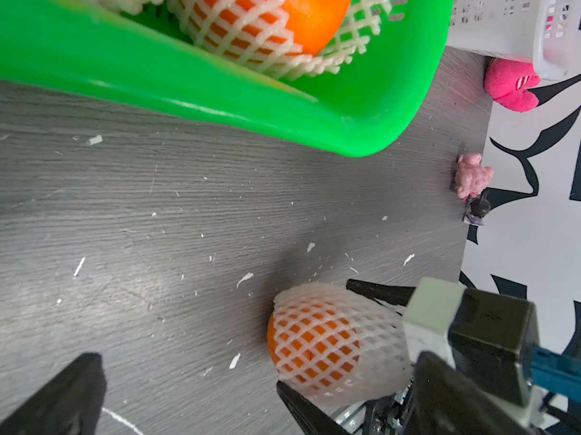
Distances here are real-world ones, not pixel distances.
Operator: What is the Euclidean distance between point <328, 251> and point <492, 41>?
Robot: 26.8 centimeters
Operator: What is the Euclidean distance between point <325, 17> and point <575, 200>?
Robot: 72.0 centimeters
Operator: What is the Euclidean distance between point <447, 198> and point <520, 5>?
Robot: 28.7 centimeters
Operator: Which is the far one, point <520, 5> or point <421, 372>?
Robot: Point <520, 5>
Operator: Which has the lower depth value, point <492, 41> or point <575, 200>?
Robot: Point <492, 41>
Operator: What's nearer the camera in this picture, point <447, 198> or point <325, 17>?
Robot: Point <325, 17>
